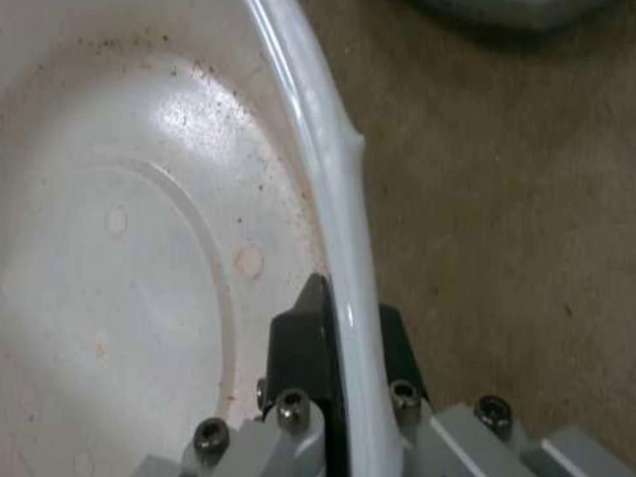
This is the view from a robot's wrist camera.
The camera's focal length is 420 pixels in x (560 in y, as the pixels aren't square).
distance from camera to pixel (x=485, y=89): 0.692 metres
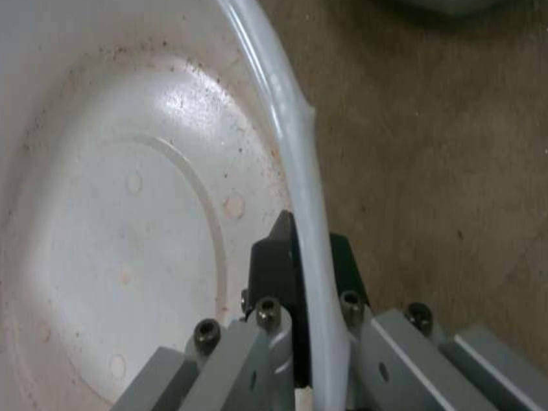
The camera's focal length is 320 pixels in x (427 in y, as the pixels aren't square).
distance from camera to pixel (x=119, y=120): 0.187 metres
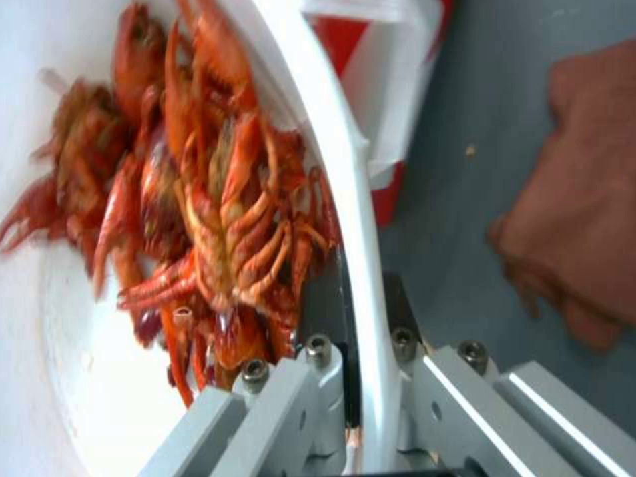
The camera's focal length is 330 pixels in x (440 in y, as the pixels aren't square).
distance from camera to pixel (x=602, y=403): 0.337 metres
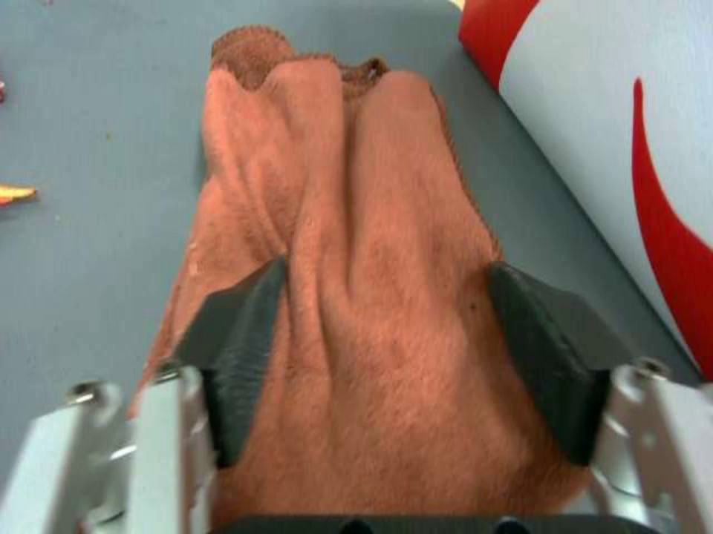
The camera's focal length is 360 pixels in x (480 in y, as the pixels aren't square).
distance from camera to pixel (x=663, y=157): 0.124 metres
